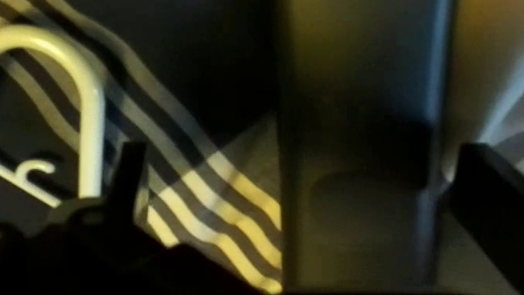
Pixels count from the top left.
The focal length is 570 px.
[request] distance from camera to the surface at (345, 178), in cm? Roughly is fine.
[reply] Around 18 cm.
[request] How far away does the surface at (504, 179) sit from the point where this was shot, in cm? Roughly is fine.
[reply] Around 14 cm.
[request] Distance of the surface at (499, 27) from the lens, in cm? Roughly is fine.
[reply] Around 16 cm.
